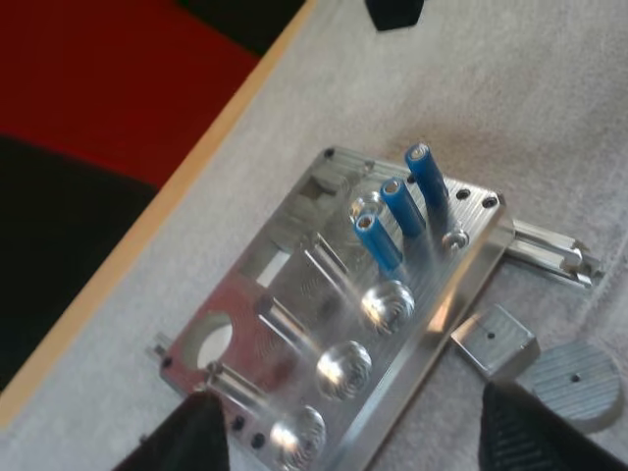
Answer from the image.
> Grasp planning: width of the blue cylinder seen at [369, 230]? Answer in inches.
Roughly 0.7 inches.
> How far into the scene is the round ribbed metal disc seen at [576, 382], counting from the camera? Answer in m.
Estimated at 0.360 metres.
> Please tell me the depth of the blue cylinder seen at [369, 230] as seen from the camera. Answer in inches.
I'd estimate 15.5 inches.
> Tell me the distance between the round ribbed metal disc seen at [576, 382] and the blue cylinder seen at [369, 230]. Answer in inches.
That's roughly 6.1 inches.
